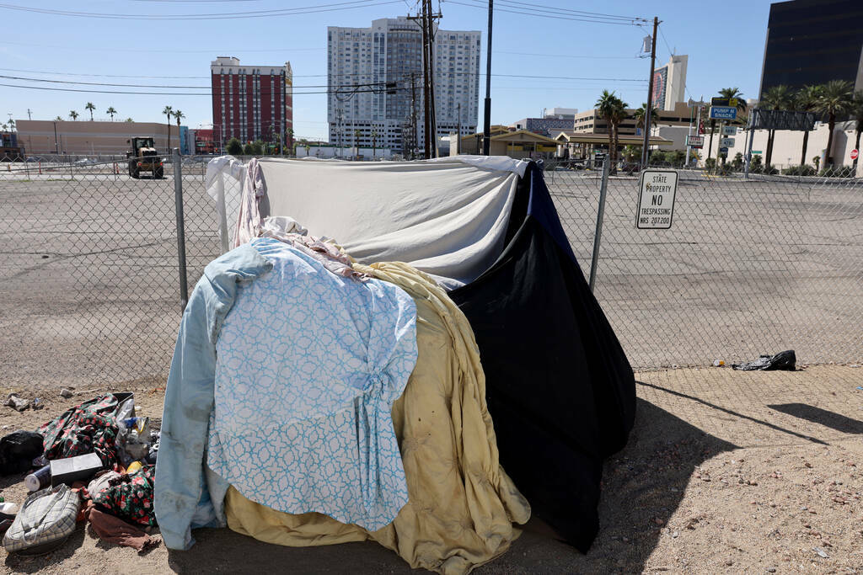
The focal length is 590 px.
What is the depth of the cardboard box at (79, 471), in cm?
341.0
